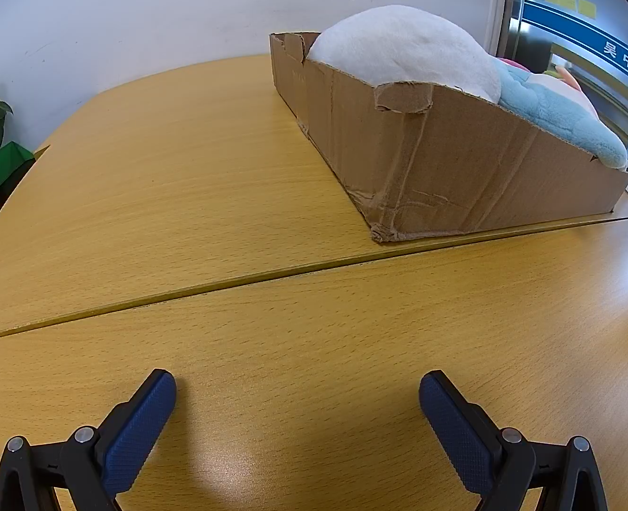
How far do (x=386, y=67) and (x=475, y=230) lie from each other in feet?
0.40

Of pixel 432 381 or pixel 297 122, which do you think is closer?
pixel 432 381

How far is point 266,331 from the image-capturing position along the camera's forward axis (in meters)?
0.12

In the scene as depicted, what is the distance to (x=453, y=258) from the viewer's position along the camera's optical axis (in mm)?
160

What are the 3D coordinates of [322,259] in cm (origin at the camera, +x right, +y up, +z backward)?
(0.5, -0.2, -15.0)

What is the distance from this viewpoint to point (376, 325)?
126mm

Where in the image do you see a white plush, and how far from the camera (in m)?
(402, 50), 0.152 m

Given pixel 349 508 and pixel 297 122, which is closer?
pixel 349 508

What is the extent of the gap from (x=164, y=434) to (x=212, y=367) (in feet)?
0.12

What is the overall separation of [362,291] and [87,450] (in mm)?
129

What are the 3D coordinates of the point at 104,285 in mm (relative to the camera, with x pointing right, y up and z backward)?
(-120, -14, -134)

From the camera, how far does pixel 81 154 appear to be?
0.861 feet

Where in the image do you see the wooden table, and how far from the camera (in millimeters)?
(208, 198), 185 millimeters

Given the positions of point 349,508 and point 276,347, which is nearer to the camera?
point 349,508

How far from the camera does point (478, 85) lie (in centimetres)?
17.5

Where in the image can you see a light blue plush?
[557,112]

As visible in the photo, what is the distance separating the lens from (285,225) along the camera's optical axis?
0.17 metres

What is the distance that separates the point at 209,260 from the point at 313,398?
0.09m

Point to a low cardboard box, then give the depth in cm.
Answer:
(444, 149), 11.8 cm

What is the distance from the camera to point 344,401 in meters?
0.10

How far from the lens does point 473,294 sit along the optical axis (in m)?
0.14
